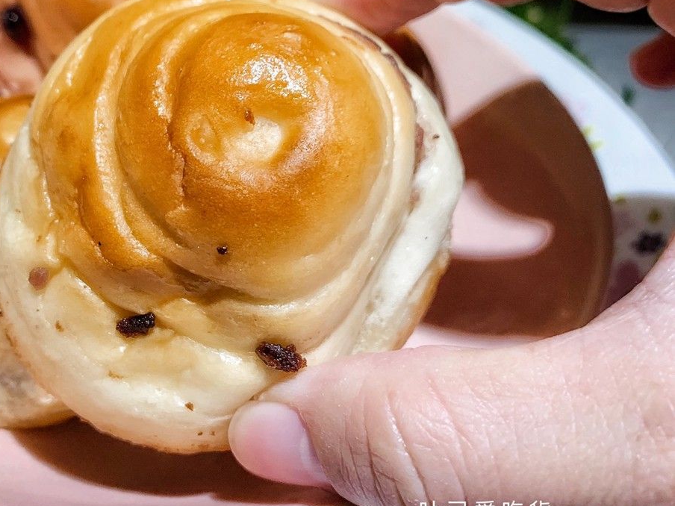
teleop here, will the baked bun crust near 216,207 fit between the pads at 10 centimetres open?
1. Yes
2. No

1

